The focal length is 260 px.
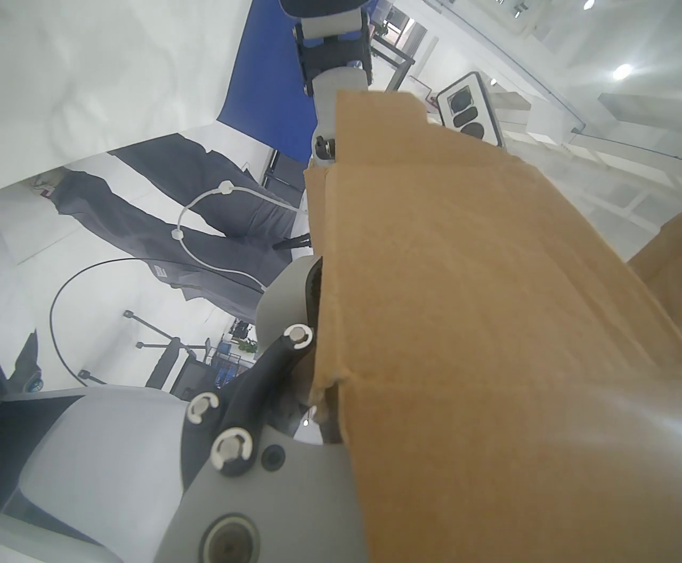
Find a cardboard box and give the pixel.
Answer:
(479, 321)

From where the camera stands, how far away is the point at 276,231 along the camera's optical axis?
2.818 ft

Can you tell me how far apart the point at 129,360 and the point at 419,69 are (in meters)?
7.84

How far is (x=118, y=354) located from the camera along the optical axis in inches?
75.67

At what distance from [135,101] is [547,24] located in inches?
304.74

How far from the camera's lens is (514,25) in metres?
4.38

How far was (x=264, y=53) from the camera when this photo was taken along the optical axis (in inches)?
17.21

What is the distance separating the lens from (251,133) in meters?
0.53

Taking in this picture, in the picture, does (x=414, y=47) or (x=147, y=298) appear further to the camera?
(x=414, y=47)

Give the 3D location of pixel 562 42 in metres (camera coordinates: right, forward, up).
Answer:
(4.486, 4.298, 4.631)

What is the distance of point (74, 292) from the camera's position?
49.85 inches

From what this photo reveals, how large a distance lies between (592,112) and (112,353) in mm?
8404

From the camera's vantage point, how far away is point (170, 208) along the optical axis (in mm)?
1786

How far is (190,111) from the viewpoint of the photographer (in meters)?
0.36

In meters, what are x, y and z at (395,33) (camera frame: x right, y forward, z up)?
(1.434, 5.384, 5.540)

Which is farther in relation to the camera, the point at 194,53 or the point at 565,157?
the point at 565,157

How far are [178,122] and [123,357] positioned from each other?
7.835 feet

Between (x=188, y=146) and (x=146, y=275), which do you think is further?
(x=146, y=275)
